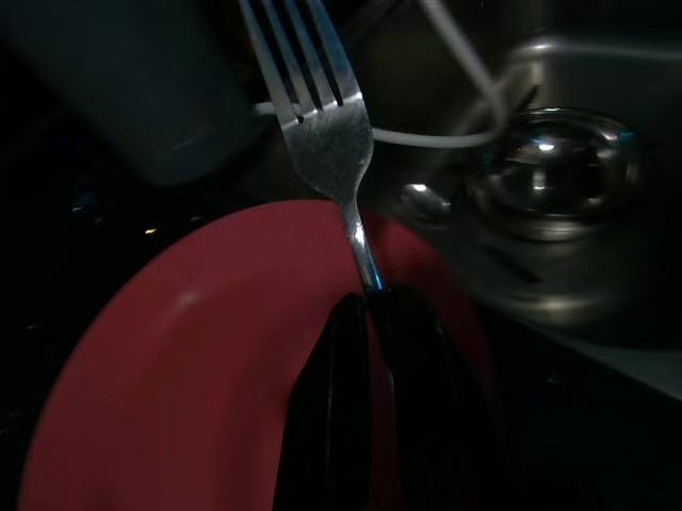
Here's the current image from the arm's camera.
how about the point at (x=595, y=145), is it farther than 90 cm from the camera
no
Where along the depth axis is the point at (x=607, y=447), counting from the camera?
The depth is 14.5 cm.
How far away from the viewer does the fork at (x=325, y=117) sit?
It's about 11.6 cm away.
Depth reading at the point at (x=617, y=492)?
It's about 13.8 cm away.
